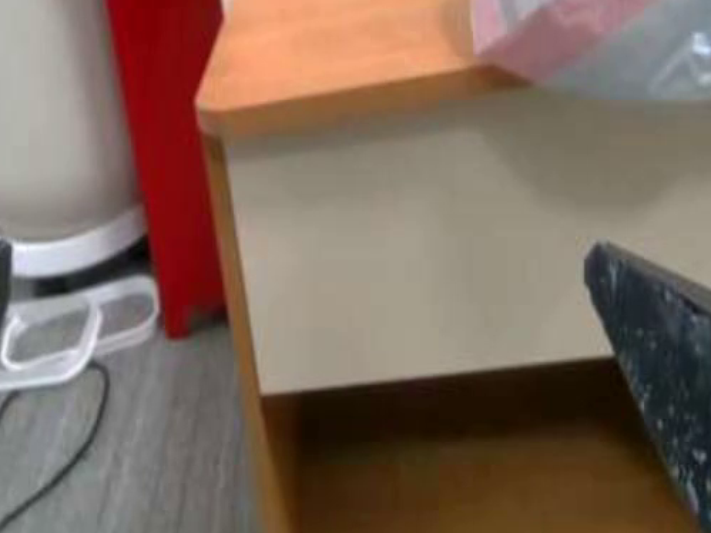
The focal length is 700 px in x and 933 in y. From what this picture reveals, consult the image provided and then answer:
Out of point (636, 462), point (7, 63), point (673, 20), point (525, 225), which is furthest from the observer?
point (7, 63)

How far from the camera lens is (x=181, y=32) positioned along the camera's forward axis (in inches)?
34.24

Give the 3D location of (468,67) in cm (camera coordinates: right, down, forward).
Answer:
(5.8, -8.0, 38.5)

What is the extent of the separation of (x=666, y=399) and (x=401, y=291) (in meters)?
0.34

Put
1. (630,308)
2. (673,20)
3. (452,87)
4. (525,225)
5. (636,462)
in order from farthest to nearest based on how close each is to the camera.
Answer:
(636,462) → (525,225) → (452,87) → (673,20) → (630,308)

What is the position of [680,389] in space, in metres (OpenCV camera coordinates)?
(0.046, 0.013, 0.109)

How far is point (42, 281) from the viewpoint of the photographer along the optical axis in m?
1.12

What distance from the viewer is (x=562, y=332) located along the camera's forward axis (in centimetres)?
47.0

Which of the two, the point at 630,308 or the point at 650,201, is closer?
the point at 630,308

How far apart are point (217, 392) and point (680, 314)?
869 millimetres

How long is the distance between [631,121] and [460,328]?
5.26 inches

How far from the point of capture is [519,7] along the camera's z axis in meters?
0.38

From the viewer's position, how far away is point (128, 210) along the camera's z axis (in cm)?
110.7

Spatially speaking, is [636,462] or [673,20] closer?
[673,20]

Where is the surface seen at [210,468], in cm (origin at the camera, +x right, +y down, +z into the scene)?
(-17.8, 18.5, 83.8)

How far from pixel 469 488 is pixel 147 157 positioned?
0.53 metres

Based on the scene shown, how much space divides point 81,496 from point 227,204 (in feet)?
1.73

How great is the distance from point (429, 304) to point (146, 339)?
68.5 cm

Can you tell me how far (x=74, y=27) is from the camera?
95.7cm

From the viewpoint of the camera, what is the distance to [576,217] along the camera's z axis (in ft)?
1.43

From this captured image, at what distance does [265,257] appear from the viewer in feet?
1.43

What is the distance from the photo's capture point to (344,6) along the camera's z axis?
502 millimetres

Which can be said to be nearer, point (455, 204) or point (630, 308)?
point (630, 308)
